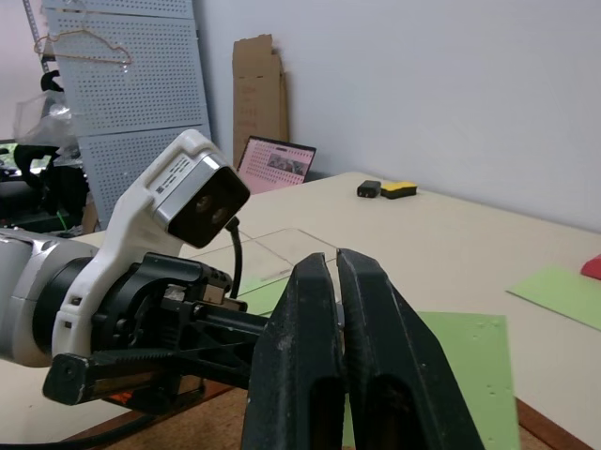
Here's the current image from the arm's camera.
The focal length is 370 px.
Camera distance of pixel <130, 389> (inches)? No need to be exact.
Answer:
5
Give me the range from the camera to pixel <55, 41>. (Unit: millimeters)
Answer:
1005
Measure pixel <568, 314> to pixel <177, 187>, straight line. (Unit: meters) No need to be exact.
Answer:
0.39
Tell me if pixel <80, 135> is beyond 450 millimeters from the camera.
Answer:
Yes.
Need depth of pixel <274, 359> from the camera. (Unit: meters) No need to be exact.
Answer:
0.06
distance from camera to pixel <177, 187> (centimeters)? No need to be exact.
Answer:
16
